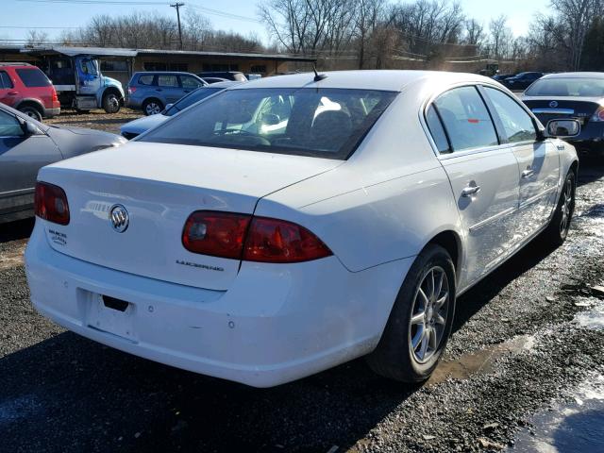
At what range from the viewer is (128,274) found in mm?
2432

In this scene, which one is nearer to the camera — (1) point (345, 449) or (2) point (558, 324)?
(1) point (345, 449)

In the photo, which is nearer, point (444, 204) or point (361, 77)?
point (444, 204)

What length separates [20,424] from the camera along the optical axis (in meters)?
2.62

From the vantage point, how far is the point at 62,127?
6.56 metres

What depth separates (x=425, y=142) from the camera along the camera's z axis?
2.94 metres

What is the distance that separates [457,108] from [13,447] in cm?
294

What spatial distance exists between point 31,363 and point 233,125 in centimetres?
178

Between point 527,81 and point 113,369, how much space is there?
50454mm

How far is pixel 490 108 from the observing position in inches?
149

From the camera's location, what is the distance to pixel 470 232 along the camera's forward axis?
318cm

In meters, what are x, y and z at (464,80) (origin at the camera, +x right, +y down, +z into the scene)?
(1.06, -0.95, 3.64)

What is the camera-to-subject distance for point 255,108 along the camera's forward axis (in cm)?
327

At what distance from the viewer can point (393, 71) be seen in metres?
3.51

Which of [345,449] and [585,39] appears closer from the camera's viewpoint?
[345,449]

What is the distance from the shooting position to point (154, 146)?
9.81ft

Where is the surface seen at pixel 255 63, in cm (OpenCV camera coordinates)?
(-386, -1345, 4631)

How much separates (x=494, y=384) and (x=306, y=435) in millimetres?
1093

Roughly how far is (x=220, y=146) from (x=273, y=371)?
1.25 meters

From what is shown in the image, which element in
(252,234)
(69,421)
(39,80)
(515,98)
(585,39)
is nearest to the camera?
(252,234)

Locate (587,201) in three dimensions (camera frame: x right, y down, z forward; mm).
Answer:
(3707, -325, 7277)

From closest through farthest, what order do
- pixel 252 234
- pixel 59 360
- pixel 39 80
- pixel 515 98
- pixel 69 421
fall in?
1. pixel 252 234
2. pixel 69 421
3. pixel 59 360
4. pixel 515 98
5. pixel 39 80

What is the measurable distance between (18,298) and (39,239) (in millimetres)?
1615
